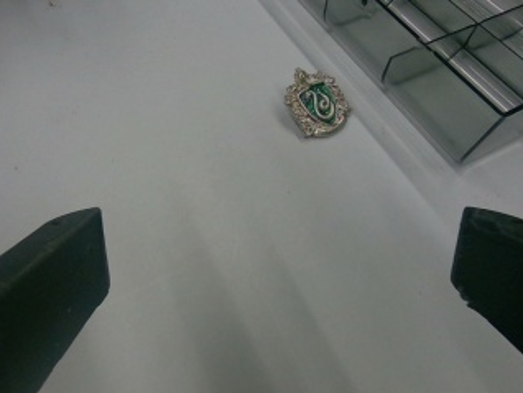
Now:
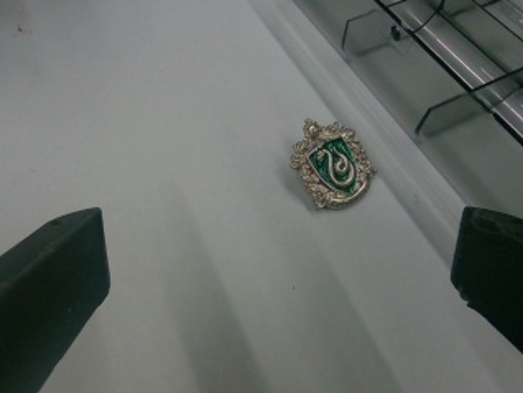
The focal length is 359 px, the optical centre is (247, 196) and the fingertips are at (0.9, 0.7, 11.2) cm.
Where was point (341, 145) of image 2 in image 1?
[323, 88]
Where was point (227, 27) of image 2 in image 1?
[229, 4]
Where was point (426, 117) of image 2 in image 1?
[389, 65]
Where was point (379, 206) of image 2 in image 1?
[354, 135]
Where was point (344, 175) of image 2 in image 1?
[326, 110]
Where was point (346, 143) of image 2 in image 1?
[327, 87]
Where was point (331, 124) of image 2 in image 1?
[315, 72]
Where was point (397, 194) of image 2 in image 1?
[367, 127]
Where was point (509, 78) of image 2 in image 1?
[452, 37]
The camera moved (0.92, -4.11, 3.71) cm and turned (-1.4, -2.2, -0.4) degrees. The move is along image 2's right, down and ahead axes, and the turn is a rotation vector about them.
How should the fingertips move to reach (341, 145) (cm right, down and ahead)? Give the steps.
Same point in image 1: (323, 88)
Lens distortion: small
Corrected for the turn = (323, 88) rotated by (1.4, 2.2, 0.4) degrees = (339, 78)
Parallax in y = 78 - 145 = -67 px
Pixels from centre = 78 - 196 = -118 px
Depth = (focal length * move down - pixels from centre * move ahead) / parallax = (359 * (-4.11) - (-118) * 3.71) / (-67) = (-1475.49 - (-437.78)) / (-67) = -1037.71 / (-67) = 15.5 cm
Right of the camera = (x - centre x) * depth / focal length = (341 - 247) * 15.5 / 359 = 4.1 cm
Down from the camera = (y - centre y) * depth / focal length = (145 - 196) * 15.5 / 359 = -2.2 cm
Offset = (right, down, depth) - fingertips = (4.1, -2.2, 15.5) - (0.9, 0.7, 11.2) = (3.2, -2.9, 4.3) cm
Would the fingertips close on that exact spot? no
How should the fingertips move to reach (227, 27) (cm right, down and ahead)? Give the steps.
Same point in image 1: (229, 4)
Lens distortion: small
Corrected for the turn = (229, 4) rotated by (1.4, 2.2, 0.4) degrees = (244, -7)
Parallax in y = -7 - 27 = -34 px
Pixels from centre = -7 - 196 = -203 px
Depth = (focal length * move down - pixels from centre * move ahead) / parallax = (359 * (-4.11) - (-203) * 3.71) / (-34) = (-1475.49 - (-753.13)) / (-34) = -722.36 / (-34) = 21.2 cm
Right of the camera = (x - centre x) * depth / focal length = (227 - 247) * 21.2 / 359 = -1.2 cm
Down from the camera = (y - centre y) * depth / focal length = (27 - 196) * 21.2 / 359 = -10.0 cm
Offset = (right, down, depth) - fingertips = (-1.2, -10.0, 21.2) - (0.9, 0.7, 11.2) = (-2.1, -10.7, 10.0) cm
Would the fingertips close on that exact spot? no
